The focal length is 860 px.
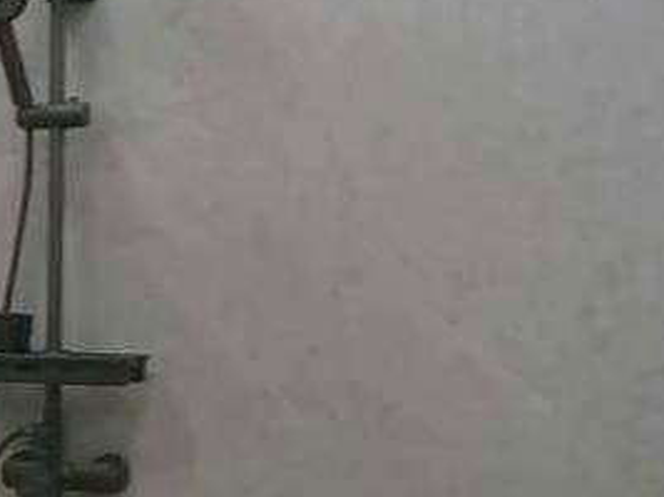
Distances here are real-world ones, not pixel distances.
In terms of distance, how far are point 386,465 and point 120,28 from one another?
2.412ft

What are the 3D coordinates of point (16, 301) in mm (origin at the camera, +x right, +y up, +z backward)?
(-472, -80, -1254)

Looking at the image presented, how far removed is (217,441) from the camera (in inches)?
48.19

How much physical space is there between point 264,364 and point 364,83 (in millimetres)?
417

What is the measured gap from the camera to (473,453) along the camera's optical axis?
1194 mm

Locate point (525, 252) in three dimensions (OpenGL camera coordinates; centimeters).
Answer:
(25.8, -0.6, -119.9)

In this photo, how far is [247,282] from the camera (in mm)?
1228

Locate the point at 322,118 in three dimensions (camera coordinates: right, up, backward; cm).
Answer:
(-1.6, 18.2, -122.6)

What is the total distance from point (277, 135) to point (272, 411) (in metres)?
0.390

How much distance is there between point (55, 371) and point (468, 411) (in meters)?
0.562

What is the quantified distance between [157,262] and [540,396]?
56.1 cm

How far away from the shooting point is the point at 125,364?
1155 mm

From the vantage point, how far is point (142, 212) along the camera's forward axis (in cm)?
124.5

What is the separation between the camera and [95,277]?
4.095ft

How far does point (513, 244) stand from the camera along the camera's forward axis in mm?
1201

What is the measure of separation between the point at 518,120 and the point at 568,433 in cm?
42.5

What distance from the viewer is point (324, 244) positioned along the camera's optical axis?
122.0 cm

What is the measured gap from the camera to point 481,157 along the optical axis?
1.209 metres
